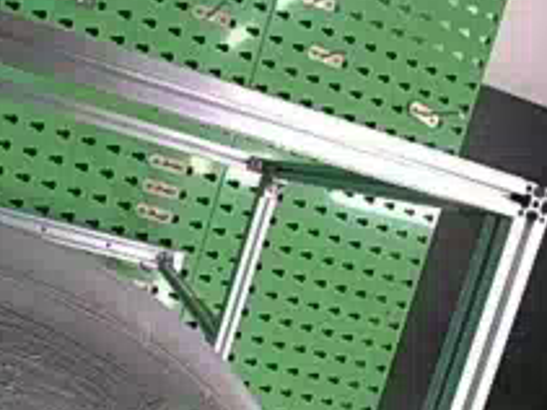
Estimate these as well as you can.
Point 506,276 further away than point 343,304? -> No
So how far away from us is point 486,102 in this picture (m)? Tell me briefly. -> 1.42 meters.
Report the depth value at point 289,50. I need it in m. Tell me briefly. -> The camera is 1.16 meters from point 289,50.
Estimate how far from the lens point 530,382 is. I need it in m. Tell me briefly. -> Approximately 1.53 meters.
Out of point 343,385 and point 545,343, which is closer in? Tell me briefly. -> Point 343,385.
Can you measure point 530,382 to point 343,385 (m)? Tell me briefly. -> 0.55 meters
